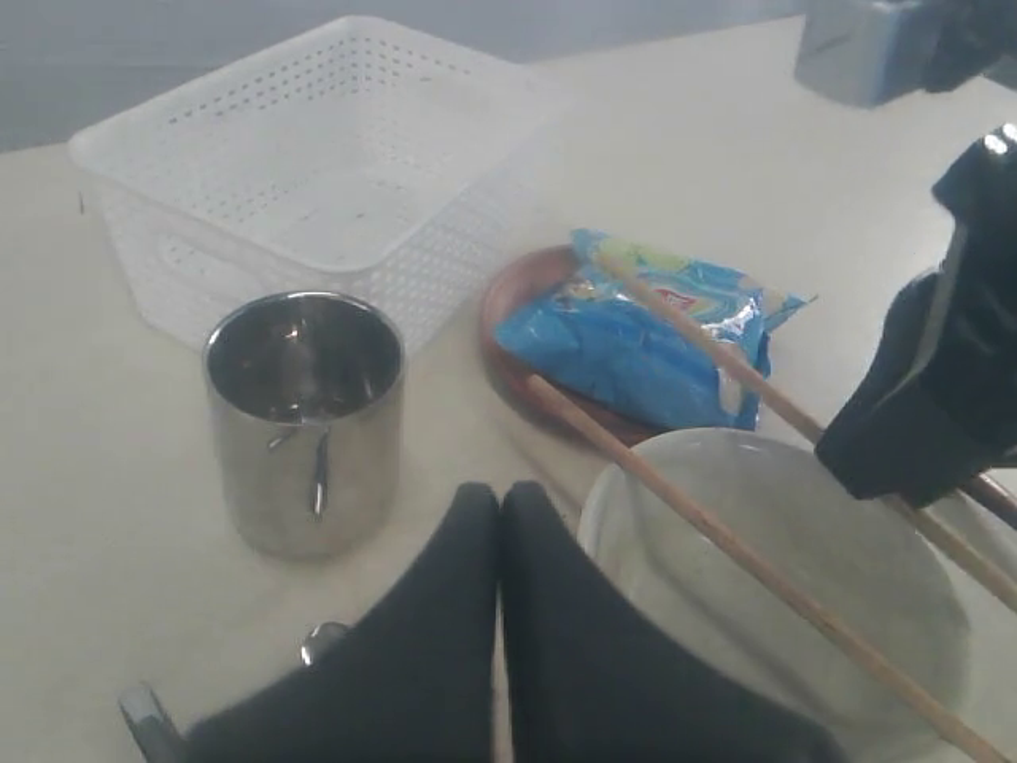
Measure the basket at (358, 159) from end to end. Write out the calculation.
Actual size: about 24.3 cm
Edge pixels: (133, 290), (562, 101)
Apparent size = sqrt((562 - 133)^2 + (290 - 101)^2) = 469 px
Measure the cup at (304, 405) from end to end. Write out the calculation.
Actual size: about 10.0 cm
Edge pixels: (304, 293), (304, 557)
Apparent size = 557 - 293 = 264 px
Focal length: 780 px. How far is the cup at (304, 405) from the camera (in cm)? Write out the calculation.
Depth = focal length * actual size / apparent size = 780 * 10.0 / 264 = 29.5 cm
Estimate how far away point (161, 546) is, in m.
0.301
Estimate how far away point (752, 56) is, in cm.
74.4
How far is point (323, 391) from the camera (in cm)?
31.4
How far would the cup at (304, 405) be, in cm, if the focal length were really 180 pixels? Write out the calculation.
Depth = focal length * actual size / apparent size = 180 * 10.0 / 264 = 6.8 cm
